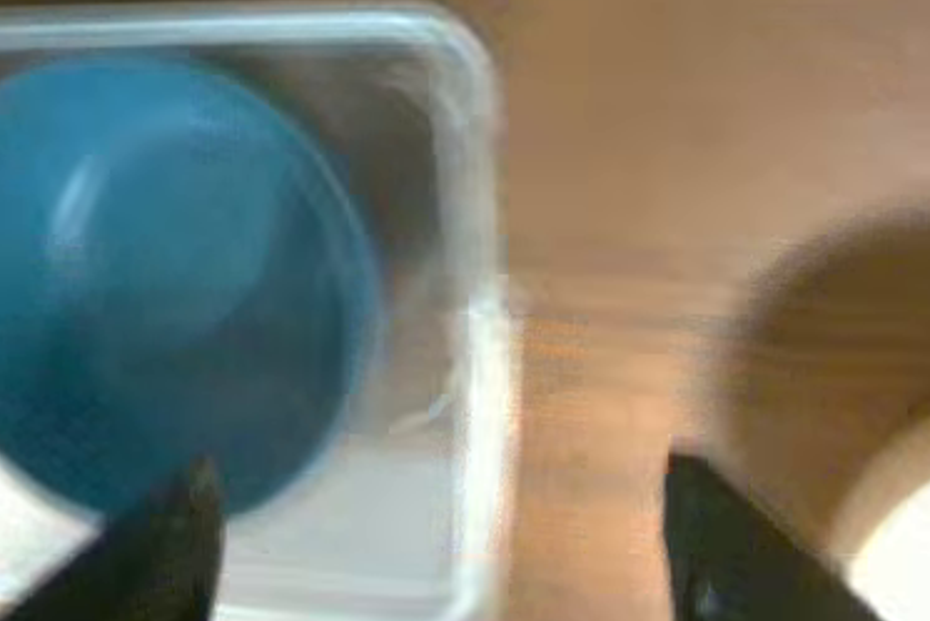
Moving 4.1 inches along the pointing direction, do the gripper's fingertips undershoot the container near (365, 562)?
Yes
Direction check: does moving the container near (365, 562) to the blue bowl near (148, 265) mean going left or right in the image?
left
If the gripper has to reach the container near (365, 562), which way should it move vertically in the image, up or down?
down
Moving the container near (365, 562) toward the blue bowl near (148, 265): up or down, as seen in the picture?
up
